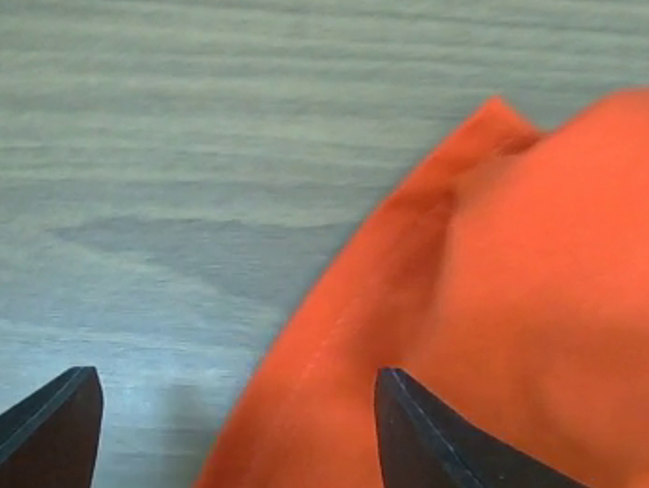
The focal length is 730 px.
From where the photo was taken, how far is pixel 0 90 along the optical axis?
0.220 m

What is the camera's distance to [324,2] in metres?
0.231

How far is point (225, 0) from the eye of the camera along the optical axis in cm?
23.0

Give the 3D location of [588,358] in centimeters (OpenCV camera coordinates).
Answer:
(6.1, 2.7, 17.3)

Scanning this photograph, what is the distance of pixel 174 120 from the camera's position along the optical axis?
22.1cm

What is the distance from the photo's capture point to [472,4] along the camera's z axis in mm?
233

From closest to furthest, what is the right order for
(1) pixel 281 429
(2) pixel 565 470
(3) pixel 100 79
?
(2) pixel 565 470 < (1) pixel 281 429 < (3) pixel 100 79

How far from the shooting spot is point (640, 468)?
166mm

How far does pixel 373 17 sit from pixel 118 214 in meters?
0.098

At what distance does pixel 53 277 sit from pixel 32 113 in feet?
0.169

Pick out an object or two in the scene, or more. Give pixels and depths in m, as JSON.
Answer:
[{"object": "orange t-shirt", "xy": [601, 343], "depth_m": 0.172}]

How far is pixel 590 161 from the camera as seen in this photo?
0.182 metres

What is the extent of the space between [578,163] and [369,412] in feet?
0.273

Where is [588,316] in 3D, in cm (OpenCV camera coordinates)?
(6.1, 1.7, 17.4)

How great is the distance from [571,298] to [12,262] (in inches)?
6.05

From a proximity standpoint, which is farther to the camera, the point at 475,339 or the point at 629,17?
the point at 629,17

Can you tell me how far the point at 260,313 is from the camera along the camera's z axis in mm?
210
